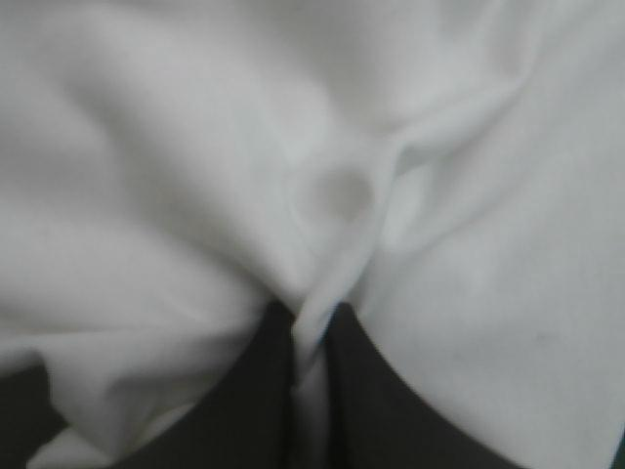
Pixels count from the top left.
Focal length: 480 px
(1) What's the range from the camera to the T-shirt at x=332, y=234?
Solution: 11.7 cm.
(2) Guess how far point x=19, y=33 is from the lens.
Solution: 11.3 cm.
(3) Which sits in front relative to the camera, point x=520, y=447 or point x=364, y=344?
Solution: Point x=364, y=344.
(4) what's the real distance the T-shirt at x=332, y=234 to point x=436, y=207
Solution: 2.9 cm.
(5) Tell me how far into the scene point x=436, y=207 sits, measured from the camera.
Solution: 12.4 cm.
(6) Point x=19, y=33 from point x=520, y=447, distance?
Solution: 15.8 cm.
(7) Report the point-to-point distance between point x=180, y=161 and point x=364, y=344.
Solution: 5.7 cm.
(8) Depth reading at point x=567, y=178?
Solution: 12.9 cm.
